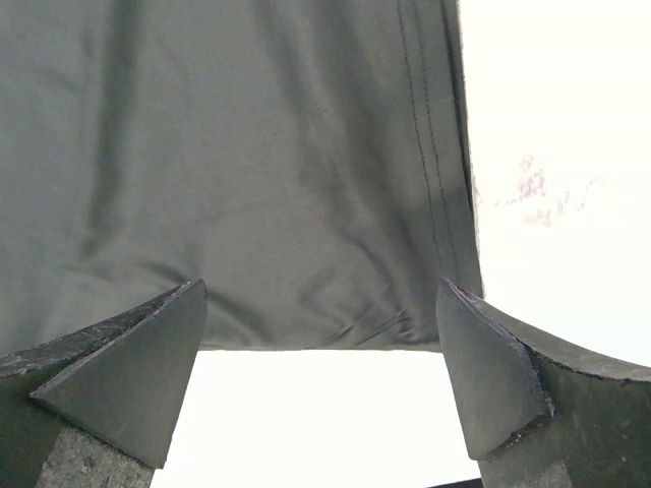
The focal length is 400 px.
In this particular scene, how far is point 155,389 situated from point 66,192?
233 millimetres

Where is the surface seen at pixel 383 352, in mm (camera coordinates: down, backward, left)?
(62, -226, -28)

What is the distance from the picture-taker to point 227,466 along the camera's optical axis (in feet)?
0.964

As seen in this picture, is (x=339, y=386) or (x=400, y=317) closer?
(x=400, y=317)

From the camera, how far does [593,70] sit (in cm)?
16.2

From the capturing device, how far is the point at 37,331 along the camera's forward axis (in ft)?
1.087

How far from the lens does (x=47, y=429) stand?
0.069 meters

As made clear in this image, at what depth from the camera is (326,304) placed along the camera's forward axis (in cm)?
23.0

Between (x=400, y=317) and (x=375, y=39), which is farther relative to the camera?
(x=400, y=317)

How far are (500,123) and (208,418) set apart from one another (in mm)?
269

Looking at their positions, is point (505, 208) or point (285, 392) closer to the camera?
point (505, 208)

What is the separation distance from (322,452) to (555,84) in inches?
9.69

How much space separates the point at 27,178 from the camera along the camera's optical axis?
28.9cm

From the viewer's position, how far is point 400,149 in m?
0.195

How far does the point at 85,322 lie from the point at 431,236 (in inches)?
10.64

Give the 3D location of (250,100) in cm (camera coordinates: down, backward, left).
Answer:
(-7.7, -21.6, 4.5)

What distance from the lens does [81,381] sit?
0.254 ft
